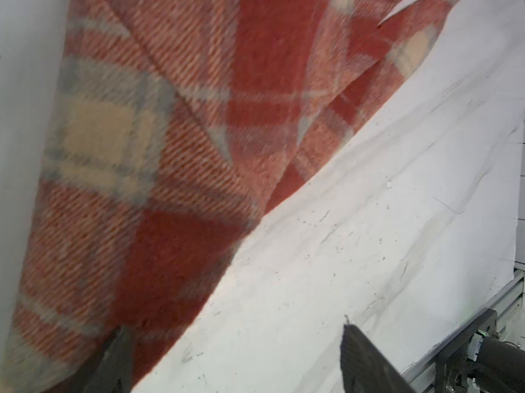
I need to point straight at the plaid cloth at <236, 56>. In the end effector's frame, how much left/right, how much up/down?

right 4 millimeters, up 73 millimeters

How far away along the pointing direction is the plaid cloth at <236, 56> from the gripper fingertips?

49 millimeters

